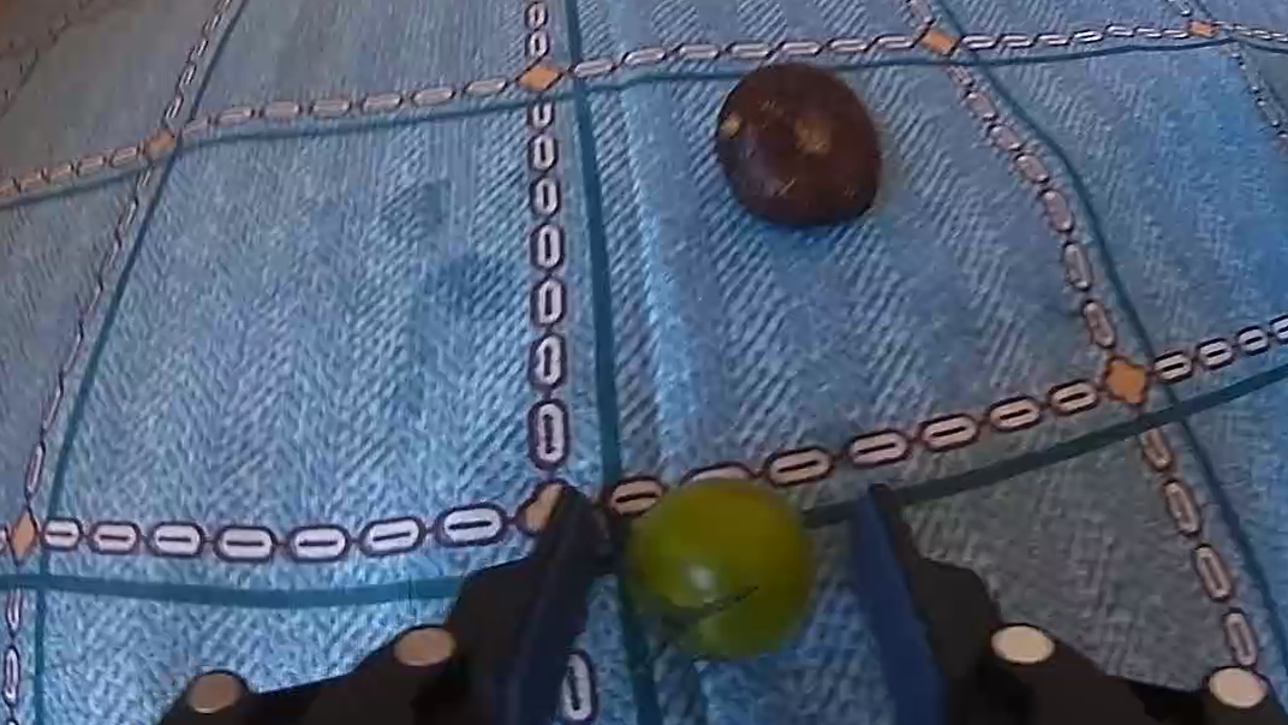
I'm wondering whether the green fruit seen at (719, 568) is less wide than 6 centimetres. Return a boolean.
true
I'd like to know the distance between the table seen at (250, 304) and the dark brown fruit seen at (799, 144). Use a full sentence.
The straight-line distance between the table seen at (250, 304) and the dark brown fruit seen at (799, 144) is 13.4 centimetres.
